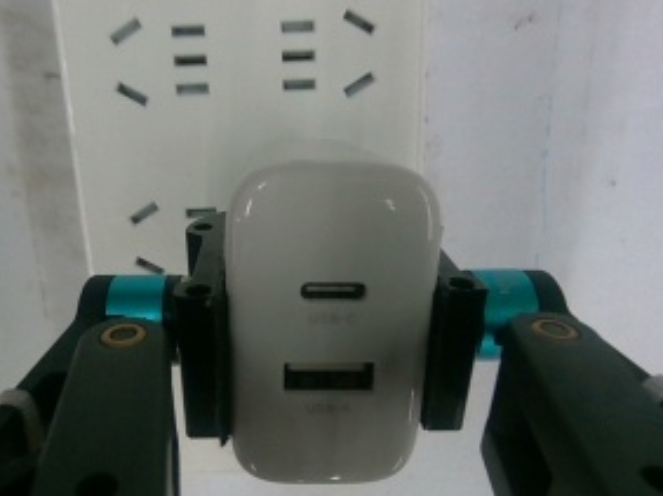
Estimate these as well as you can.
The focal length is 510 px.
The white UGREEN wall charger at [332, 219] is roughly 3.0 cm across.
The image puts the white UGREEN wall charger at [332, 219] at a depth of 7.3 cm.
